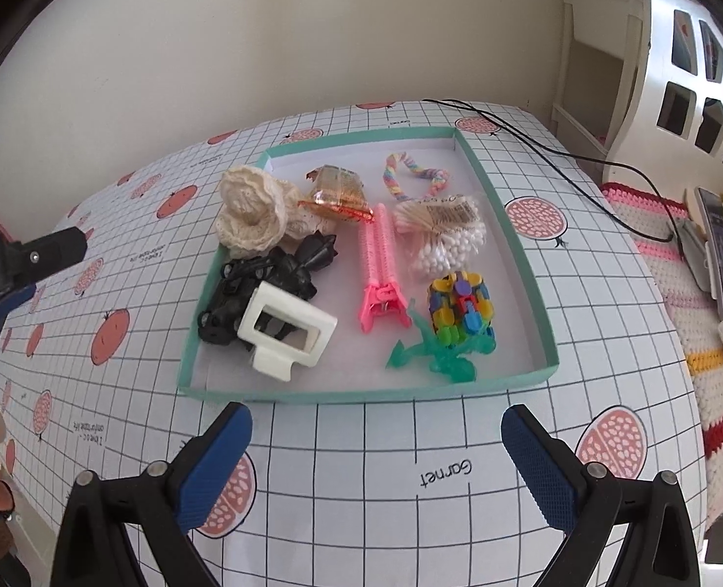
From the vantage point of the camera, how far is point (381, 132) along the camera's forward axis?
12.19 inches

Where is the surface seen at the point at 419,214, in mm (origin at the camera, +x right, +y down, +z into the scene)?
(42, -59, 215)

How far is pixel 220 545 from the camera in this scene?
0.121 m

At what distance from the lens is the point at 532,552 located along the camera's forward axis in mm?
98

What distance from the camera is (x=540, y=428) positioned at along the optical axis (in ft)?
0.252

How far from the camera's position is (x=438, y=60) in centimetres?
40.6

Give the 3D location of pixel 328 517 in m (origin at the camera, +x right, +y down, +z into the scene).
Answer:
(-0.020, 0.121, 0.131)

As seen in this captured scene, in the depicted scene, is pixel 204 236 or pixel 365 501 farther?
pixel 204 236

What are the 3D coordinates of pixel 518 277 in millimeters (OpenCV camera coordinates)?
(107, -12, 186)

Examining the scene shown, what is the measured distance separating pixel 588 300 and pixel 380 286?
16.1cm

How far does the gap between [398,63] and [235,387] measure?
0.549 metres

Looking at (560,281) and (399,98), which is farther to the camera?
(399,98)

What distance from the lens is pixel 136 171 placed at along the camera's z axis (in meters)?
0.508

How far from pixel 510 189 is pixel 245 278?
256 millimetres

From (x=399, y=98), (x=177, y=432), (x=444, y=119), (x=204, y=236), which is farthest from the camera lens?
(x=399, y=98)

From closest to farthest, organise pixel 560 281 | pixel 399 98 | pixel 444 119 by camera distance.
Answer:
pixel 560 281
pixel 444 119
pixel 399 98

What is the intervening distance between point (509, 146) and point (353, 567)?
439 mm

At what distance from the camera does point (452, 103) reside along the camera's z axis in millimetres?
417

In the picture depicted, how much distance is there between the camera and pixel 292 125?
431mm

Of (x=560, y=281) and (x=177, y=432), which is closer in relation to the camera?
(x=177, y=432)

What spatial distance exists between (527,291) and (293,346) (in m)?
0.156

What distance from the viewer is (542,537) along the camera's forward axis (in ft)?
0.334

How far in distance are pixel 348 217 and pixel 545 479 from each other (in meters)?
0.195
